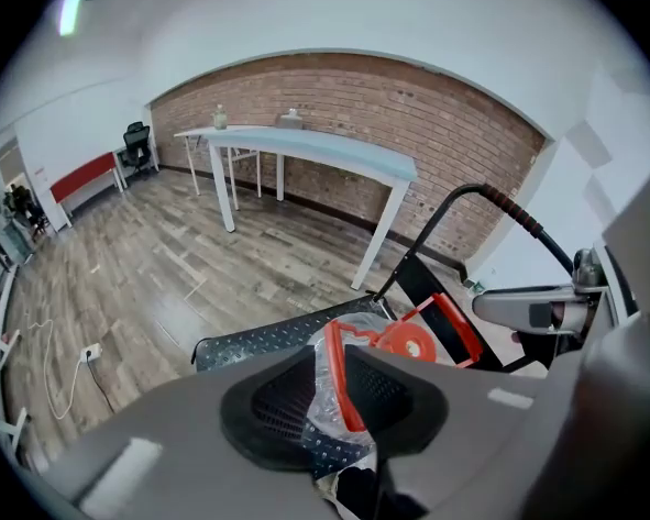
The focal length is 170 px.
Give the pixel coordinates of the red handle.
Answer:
[340,383]

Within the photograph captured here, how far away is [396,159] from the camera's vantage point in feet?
2.268

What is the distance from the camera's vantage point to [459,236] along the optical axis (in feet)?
3.879

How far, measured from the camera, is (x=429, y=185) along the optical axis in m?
1.083

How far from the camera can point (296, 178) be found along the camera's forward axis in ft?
4.986

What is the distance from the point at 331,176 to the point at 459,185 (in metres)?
1.045

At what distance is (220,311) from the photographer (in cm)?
77.5

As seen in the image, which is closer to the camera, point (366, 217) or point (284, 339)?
point (284, 339)

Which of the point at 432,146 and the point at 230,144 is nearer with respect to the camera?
the point at 230,144

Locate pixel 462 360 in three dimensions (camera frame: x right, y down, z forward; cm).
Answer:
(42.0, 30.4, 36.4)

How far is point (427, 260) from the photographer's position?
4.516ft

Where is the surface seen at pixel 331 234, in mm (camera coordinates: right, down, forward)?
(56, -217, 1397)

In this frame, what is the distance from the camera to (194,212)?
1.348 meters

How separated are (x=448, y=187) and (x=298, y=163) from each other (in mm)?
1290

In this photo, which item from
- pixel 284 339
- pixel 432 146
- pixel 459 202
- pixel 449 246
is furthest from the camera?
pixel 449 246

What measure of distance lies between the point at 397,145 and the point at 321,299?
1215mm

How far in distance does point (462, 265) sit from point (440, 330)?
128.0 cm

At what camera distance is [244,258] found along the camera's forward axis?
41.70 inches
